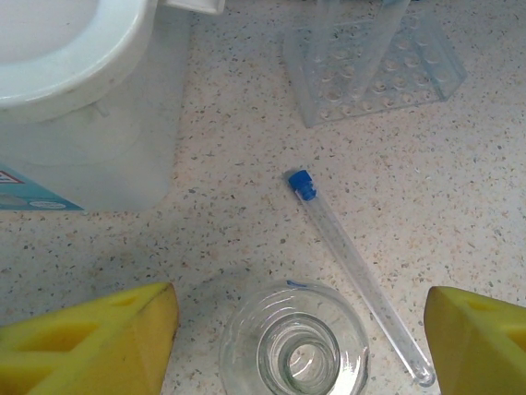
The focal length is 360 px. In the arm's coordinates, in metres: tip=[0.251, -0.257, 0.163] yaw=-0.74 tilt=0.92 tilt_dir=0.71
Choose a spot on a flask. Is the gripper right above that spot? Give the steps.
Flask: at (295, 353)
Where the gripper would land: (272, 321)
Error right in the image: about 0.009 m
Error up in the image: about -0.013 m
Image right, in the arm's axes = (cos(yaw), sin(yaw)) = (cos(-0.74), sin(-0.74)) = (0.738, -0.674)
Image up, in the arm's axes = (-sin(yaw), cos(yaw)) = (0.674, 0.738)
Move = error right * image right + error up * image up = 0.009 * (0.738, -0.674) + (-0.013) * (0.674, 0.738) = (-0.002, -0.016) m
New position = tip + move = (0.251, -0.257) + (-0.002, -0.016) = (0.249, -0.273) m
Length of the move = sqrt((-0.002)^2 + (-0.016)^2) = 0.016 m
Lined up (within 0.02 m)? 0.016 < 0.02, so yes
